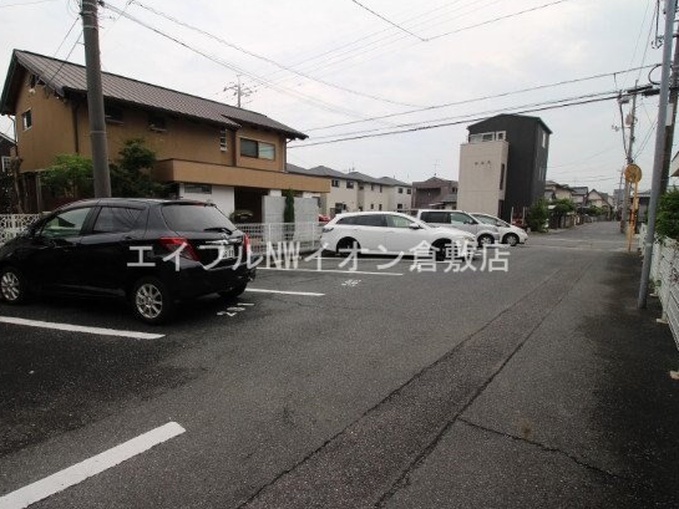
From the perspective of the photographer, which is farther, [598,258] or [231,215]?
[231,215]

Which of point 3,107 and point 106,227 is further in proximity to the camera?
point 3,107

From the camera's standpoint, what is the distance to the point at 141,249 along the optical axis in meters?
4.71

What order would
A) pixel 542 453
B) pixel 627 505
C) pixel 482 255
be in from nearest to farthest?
pixel 627 505 < pixel 542 453 < pixel 482 255

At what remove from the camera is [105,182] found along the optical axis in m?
7.30

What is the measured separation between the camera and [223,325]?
16.4 feet

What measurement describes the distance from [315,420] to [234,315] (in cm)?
296

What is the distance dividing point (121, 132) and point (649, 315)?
1663 cm

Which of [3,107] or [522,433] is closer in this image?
[522,433]

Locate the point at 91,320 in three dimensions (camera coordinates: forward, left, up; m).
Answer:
(5.05, 3.28, -0.87)

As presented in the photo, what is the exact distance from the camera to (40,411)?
2881mm

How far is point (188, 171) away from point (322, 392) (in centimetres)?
1395

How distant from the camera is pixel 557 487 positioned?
222 centimetres

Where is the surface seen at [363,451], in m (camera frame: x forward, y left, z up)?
(2.47, -0.15, -1.24)

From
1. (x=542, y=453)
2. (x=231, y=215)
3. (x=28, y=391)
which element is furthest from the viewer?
(x=231, y=215)

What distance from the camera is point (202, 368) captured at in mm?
3691

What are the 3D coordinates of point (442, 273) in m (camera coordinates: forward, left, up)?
(9.28, -2.40, -0.43)

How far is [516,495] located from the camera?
2137 millimetres

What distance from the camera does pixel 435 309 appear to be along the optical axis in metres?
5.97

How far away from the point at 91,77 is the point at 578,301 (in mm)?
9473

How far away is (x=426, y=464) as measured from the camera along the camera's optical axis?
2365 mm

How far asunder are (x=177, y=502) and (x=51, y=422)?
56.7 inches

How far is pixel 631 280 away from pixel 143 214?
9777mm
